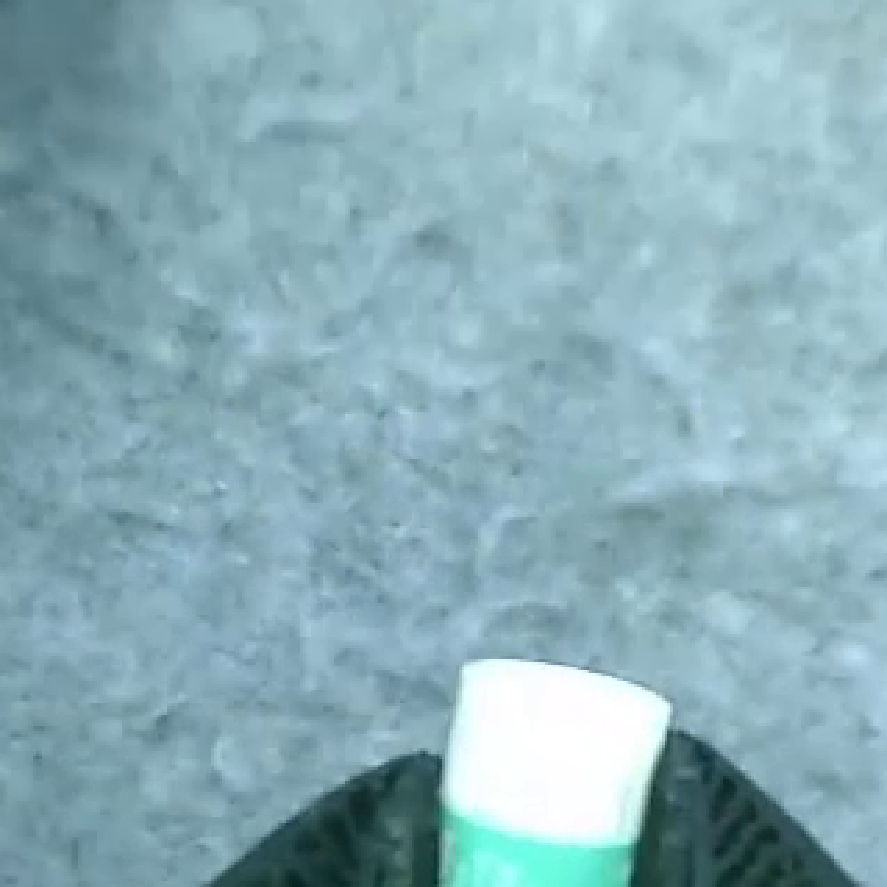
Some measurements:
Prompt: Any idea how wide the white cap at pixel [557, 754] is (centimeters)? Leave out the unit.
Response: 2.0

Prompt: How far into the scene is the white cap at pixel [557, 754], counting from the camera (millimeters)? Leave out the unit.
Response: 115

